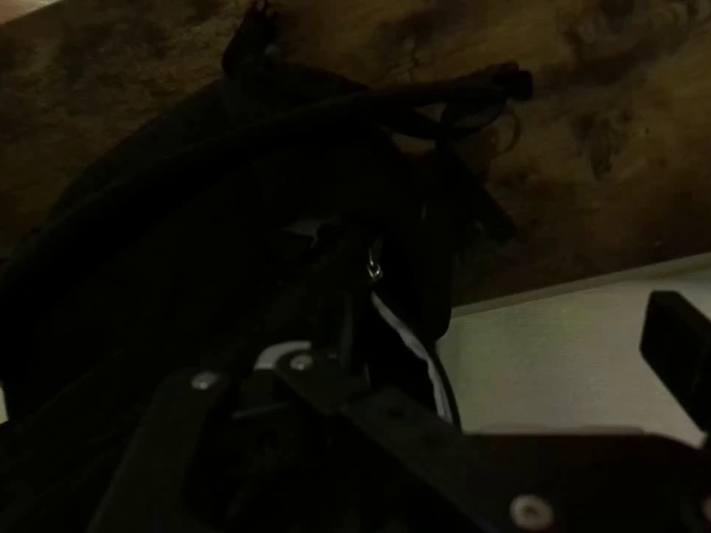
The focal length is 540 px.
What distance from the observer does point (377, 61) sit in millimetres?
440

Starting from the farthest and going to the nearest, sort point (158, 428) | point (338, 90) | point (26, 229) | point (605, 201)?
point (26, 229)
point (605, 201)
point (338, 90)
point (158, 428)

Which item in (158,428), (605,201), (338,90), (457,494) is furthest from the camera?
(605,201)

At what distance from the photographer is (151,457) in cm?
9.0

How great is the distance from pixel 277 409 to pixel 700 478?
0.08 m

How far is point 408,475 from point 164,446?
0.04 meters

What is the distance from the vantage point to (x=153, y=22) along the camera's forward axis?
46.2 centimetres

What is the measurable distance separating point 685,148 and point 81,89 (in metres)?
0.52

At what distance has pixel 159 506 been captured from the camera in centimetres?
8.0

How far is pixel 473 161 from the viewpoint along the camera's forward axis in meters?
0.46

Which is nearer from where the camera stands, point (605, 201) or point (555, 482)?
point (555, 482)

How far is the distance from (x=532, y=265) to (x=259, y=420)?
0.42 metres

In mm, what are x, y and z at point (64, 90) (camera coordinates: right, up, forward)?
(-253, 154, 499)

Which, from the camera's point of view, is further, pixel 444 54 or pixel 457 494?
pixel 444 54

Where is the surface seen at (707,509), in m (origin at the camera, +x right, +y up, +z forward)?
(0.045, -0.031, 0.066)

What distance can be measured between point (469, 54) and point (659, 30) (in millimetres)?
142

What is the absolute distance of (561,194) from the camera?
0.46 m

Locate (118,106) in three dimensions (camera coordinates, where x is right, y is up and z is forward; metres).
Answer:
(-0.206, 0.141, 0.496)

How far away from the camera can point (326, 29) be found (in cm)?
43.8

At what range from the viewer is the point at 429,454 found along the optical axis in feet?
0.27

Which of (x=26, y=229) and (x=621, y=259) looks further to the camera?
(x=26, y=229)

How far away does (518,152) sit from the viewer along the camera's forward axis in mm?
448
